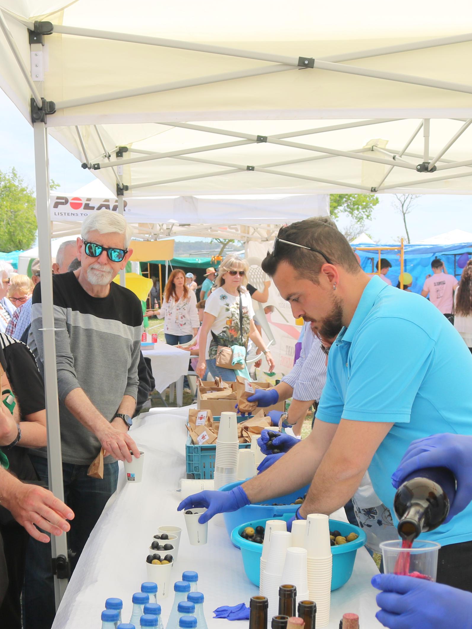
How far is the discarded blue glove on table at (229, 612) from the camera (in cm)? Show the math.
Endpoints: (214, 614), (249, 611)
Real size ≈ 9.5 cm
Apparent size = sqrt((249 - 214)^2 + (614 - 611)^2) = 35 px
Focal length ≈ 710 px
Distance from the camera = focal length * real size / apparent size = 710 * 9.5 / 35 = 192.7 cm
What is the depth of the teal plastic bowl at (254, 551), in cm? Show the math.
Endpoints: (231, 539), (366, 539)
Real size ≈ 39.4 cm
Apparent size = 366 - 231 = 135 px
Distance from the camera = focal length * real size / apparent size = 710 * 39.4 / 135 = 207.2 cm
